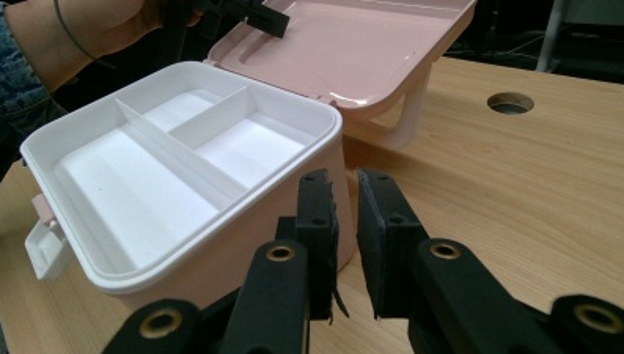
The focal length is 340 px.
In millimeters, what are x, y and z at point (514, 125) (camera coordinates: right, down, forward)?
(225, -58, 374)

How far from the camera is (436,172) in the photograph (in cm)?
34.2

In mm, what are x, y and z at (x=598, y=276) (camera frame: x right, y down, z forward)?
(200, 69, 236)

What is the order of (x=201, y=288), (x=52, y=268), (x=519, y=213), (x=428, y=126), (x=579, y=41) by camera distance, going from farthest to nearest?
(x=579, y=41), (x=428, y=126), (x=519, y=213), (x=52, y=268), (x=201, y=288)

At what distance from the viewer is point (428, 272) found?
2.50 inches

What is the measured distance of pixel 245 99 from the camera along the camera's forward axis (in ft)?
0.90

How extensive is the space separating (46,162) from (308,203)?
10.94 inches

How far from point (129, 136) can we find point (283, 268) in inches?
10.75

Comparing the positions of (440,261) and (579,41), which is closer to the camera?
(440,261)

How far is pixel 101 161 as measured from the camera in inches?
10.60

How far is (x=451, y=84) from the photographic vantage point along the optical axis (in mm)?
460

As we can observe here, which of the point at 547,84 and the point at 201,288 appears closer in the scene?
the point at 201,288

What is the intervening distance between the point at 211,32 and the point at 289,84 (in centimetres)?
11.9

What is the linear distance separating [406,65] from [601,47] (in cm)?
202.3

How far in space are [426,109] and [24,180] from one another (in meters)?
0.55

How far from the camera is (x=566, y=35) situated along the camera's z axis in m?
1.67

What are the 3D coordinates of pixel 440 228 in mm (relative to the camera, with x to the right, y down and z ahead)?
(110, 44, 290)

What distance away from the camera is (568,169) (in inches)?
12.35

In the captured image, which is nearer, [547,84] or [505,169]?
[505,169]

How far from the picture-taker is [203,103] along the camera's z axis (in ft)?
1.02

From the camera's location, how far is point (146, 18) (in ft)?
1.12

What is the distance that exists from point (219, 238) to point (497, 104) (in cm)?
38.7

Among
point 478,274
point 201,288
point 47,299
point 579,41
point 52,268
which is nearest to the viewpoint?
point 478,274
